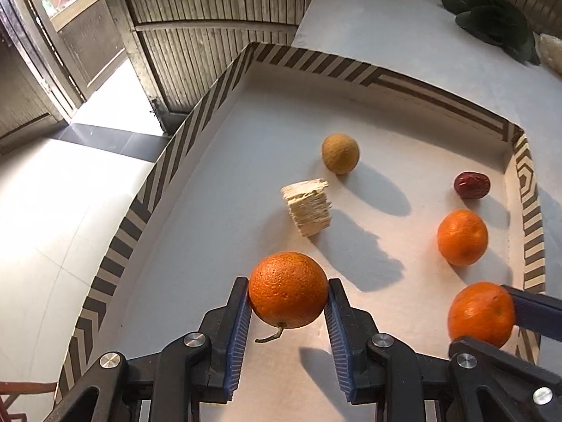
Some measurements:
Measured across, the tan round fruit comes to 0.9 inches.
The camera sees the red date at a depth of 6.0 inches.
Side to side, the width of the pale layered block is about 0.8 inches.
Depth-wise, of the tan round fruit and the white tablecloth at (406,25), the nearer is the tan round fruit.
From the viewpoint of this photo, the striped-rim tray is 5.8 inches away.
